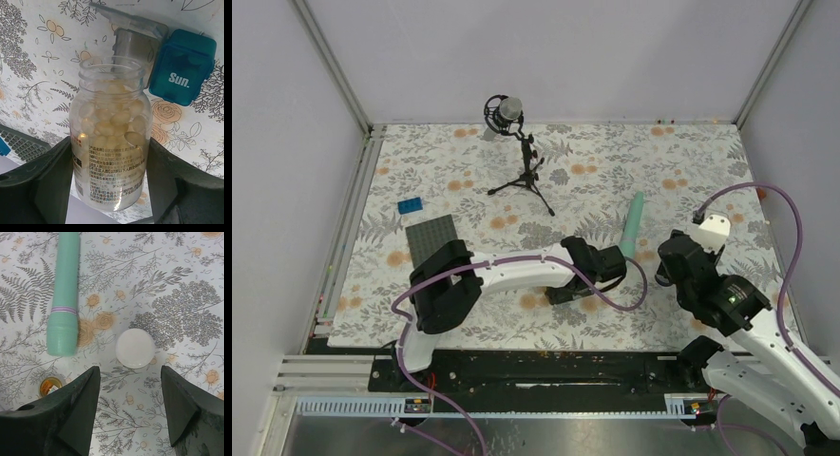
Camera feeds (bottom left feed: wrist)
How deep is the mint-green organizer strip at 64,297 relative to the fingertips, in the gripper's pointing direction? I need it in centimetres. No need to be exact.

Projected onto the approach axis, the distance from the fingertips to the mint-green organizer strip at 64,297 comes to 16 centimetres.

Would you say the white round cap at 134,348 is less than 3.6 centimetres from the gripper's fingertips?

no

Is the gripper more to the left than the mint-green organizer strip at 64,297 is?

no

